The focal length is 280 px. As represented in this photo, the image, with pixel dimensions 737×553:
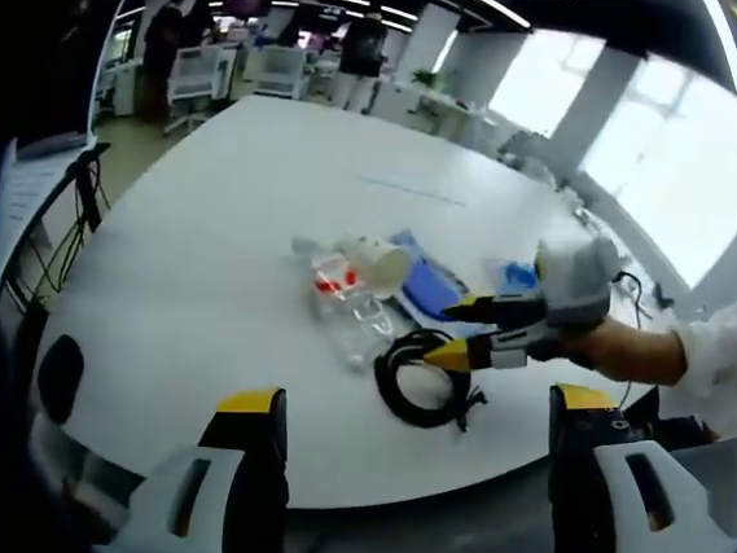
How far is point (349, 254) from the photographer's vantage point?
318 millimetres

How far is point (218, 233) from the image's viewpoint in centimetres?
34.6

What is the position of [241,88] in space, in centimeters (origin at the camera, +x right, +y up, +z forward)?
(-180.6, 244.5, 274.0)

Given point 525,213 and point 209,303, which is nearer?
point 209,303

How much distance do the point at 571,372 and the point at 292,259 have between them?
47.6 centimetres

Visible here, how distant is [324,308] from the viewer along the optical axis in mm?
287

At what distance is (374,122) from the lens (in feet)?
3.117

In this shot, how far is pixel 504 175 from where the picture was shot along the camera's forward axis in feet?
3.374

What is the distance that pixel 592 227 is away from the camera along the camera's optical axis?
106.9 centimetres

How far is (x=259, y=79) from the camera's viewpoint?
200.2cm

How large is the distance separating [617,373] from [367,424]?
0.819ft

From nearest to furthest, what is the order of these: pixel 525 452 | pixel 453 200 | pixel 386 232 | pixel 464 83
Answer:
pixel 525 452 → pixel 386 232 → pixel 453 200 → pixel 464 83

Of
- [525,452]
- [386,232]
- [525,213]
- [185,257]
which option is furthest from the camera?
[525,213]

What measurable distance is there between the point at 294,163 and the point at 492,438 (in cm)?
59.3

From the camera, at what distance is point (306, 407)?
0.233 meters

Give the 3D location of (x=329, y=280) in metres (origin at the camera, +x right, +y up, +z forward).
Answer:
(-0.040, -0.004, 0.281)

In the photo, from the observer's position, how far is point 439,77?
9.233ft

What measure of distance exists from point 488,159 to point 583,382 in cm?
111.8

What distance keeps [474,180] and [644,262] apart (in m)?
1.998

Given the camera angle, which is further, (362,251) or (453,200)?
(453,200)

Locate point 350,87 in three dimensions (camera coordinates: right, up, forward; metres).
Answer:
(-0.258, 1.913, 2.318)

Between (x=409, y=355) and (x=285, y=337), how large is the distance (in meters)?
0.140

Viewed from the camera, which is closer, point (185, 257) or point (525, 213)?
point (185, 257)
